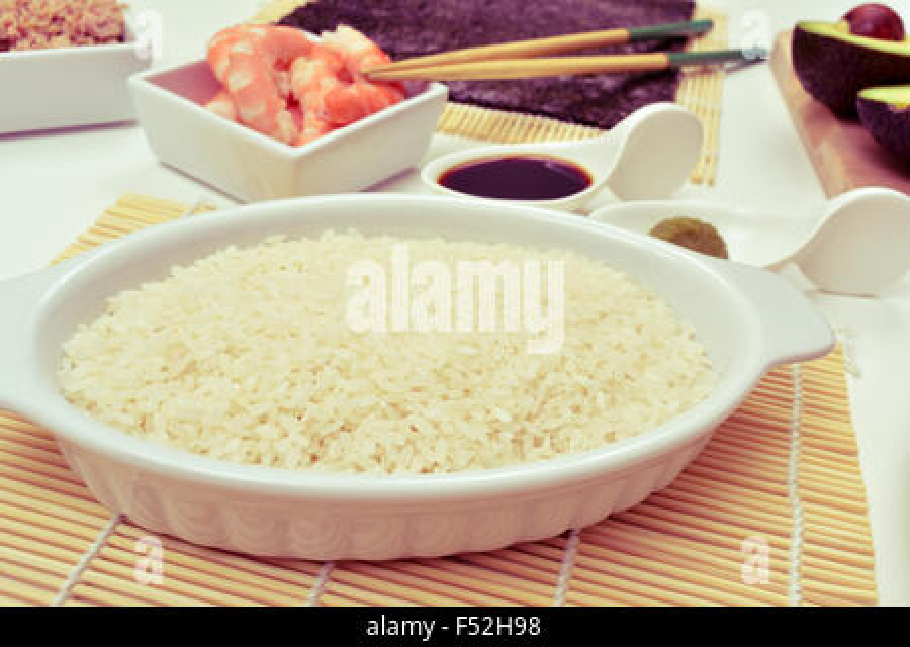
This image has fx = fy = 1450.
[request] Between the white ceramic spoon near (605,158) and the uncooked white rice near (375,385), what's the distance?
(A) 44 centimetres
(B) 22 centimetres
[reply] (B)
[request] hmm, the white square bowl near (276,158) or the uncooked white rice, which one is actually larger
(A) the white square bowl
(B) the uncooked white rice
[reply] (B)
